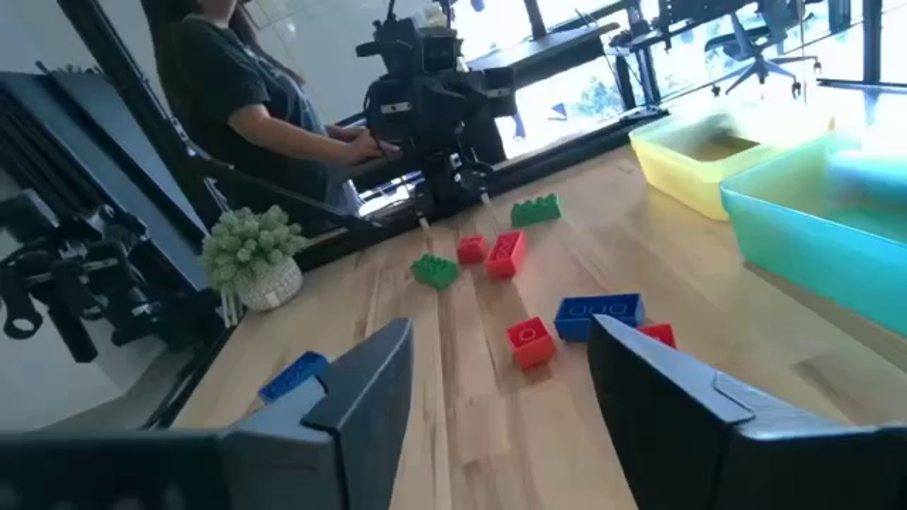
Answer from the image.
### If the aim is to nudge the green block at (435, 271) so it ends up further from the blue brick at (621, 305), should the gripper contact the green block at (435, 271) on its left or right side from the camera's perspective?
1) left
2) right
2

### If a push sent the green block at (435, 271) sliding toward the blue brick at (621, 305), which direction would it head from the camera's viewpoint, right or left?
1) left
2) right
2

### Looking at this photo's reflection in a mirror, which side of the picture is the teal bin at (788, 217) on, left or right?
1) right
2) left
2

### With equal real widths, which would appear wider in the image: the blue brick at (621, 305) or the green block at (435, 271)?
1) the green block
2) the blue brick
2

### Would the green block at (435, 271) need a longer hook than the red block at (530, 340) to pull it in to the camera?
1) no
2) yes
2

